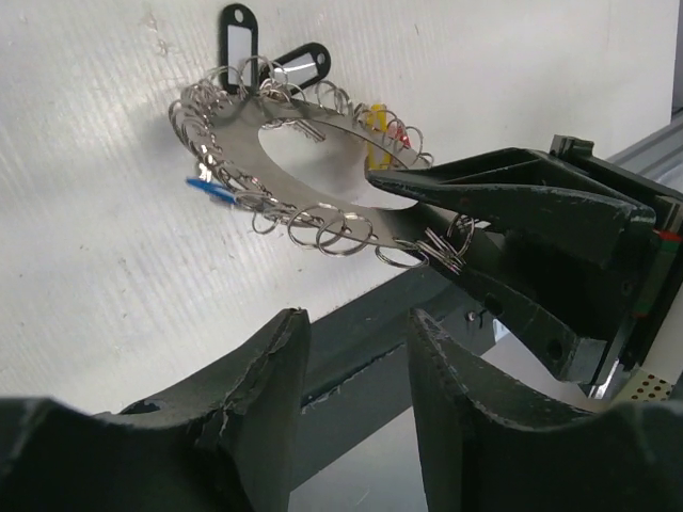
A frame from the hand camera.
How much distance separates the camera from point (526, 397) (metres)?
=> Close to 0.076 m.
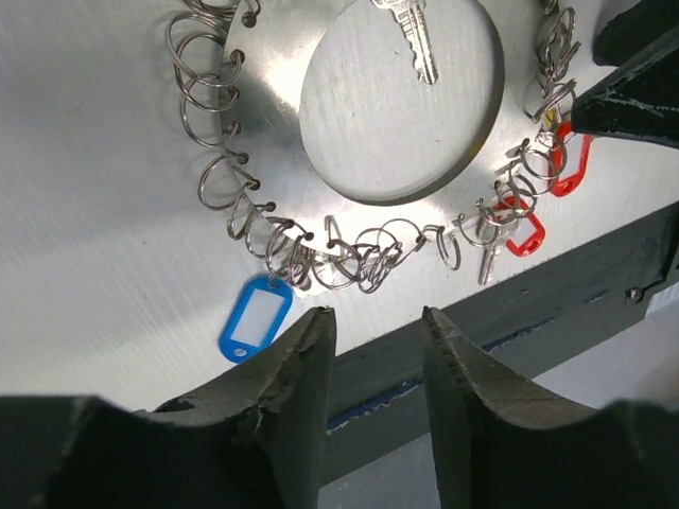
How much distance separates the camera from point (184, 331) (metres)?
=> Close to 0.205 m.
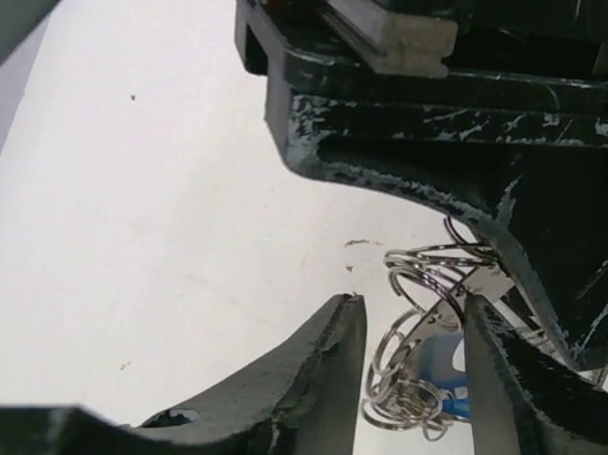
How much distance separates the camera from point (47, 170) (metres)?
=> Close to 0.610 m.
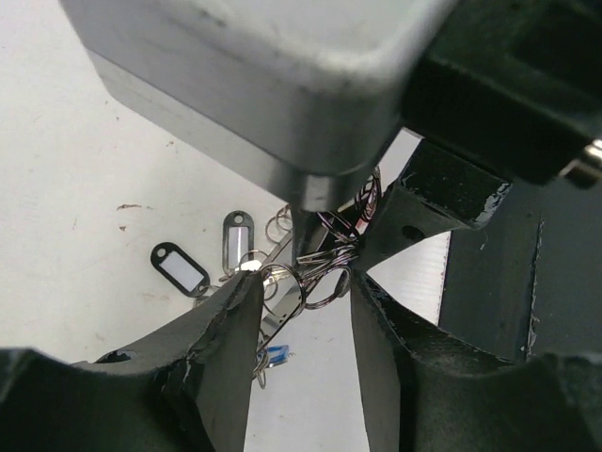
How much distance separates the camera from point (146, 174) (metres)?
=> Close to 0.304 m.
